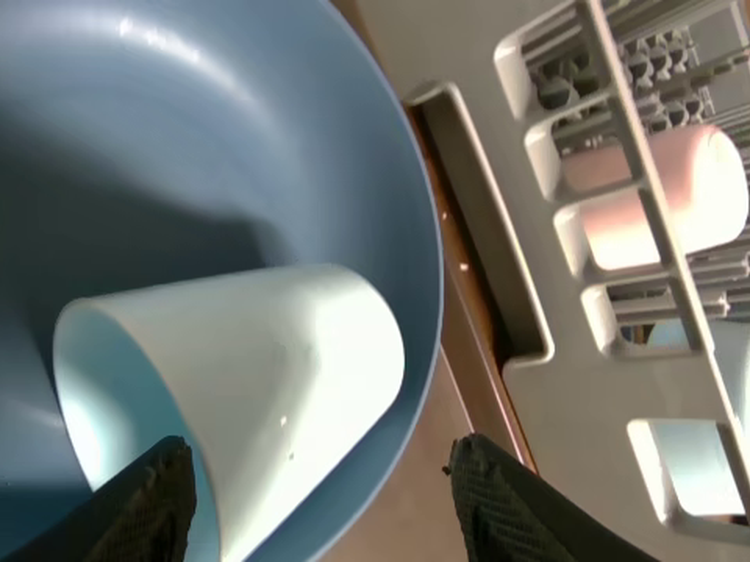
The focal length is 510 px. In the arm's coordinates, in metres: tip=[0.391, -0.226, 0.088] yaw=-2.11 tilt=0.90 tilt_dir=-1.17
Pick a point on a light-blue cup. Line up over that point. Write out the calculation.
Light-blue cup: pixel (269, 375)
Spot straight below the gripper: (267, 452)
Offset right in the image ≈ 0.001 m
Offset up in the image ≈ 0.017 m
Image right, in the arm's axes = (cos(yaw), sin(yaw)) = (cos(-2.11), sin(-2.11)) = (-0.513, -0.858)
Image up, in the arm's axes = (-sin(yaw), cos(yaw)) = (0.858, -0.513)
Move = offset right × image right + offset up × image up = 0.001 × (-0.513, -0.858) + 0.017 × (0.858, -0.513) = (0.014, -0.010) m
Target = tip + move = (0.391, -0.226) + (0.014, -0.010) = (0.405, -0.236) m
Distance to move = √(0.014² + (-0.010)²) = 0.017 m
Lined up before moving (within 0.02 m)? 0.017 < 0.02, so yes
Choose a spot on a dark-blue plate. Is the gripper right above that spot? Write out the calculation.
Dark-blue plate: pixel (50, 155)
Spot straight below the gripper: (267, 452)
Offset right in the image ≈ -0.041 m
Offset up in the image ≈ 0.088 m
Image right, in the arm's axes = (cos(yaw), sin(yaw)) = (cos(-2.11), sin(-2.11)) = (-0.513, -0.858)
Image up, in the arm's axes = (-sin(yaw), cos(yaw)) = (0.858, -0.513)
Move = offset right × image right + offset up × image up = -0.041 × (-0.513, -0.858) + 0.088 × (0.858, -0.513) = (0.097, -0.010) m
Target = tip + move = (0.391, -0.226) + (0.097, -0.010) = (0.488, -0.236) m
Distance to move = √(0.097² + (-0.010)²) = 0.098 m
Lined up (within 0.02 m)? 0.098 ≥ 0.02, so no
